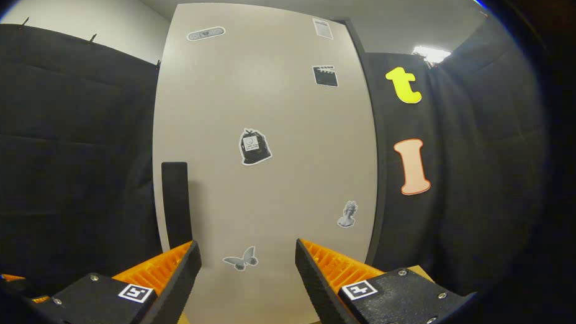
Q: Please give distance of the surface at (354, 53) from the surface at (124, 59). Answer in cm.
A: 148.7 cm
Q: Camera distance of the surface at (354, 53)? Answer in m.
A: 0.338 m
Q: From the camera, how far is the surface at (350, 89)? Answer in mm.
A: 326 mm
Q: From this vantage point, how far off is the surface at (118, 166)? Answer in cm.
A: 67.7 cm
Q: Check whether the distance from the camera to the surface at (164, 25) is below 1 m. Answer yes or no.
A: no
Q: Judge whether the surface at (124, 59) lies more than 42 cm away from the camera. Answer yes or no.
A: yes
